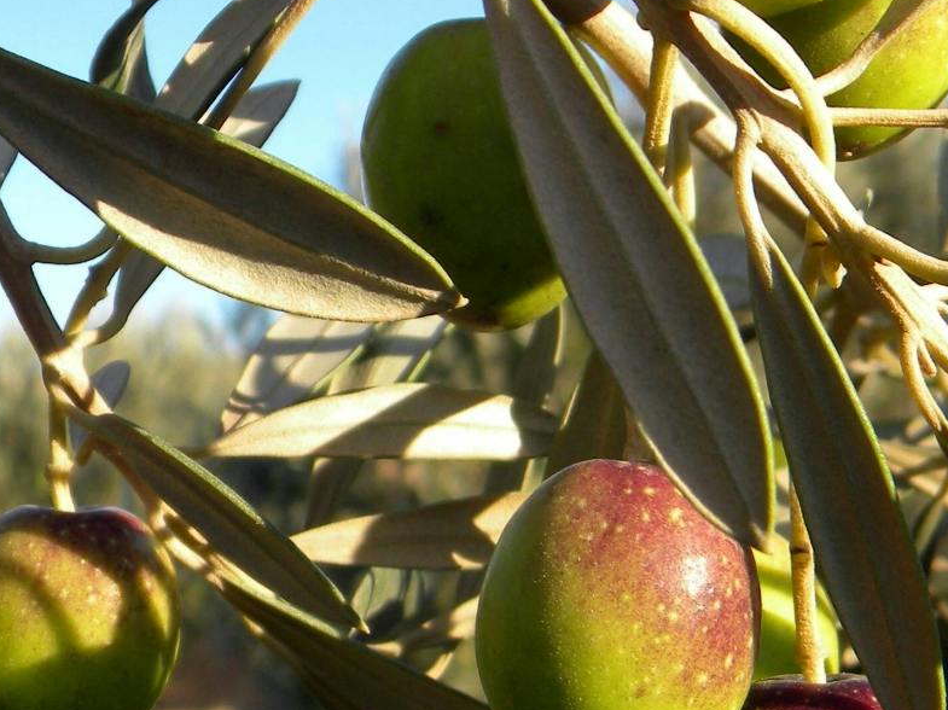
Give the depth of pixel (608, 302) relative to the camera.
Estimated at 12.9 cm.
Give the depth of the small unripe olive at (458, 173) relative to the camera.
Estimated at 16.9 cm.
Give the depth of pixel (393, 143) relative to the camera.
Estimated at 17.2 cm.
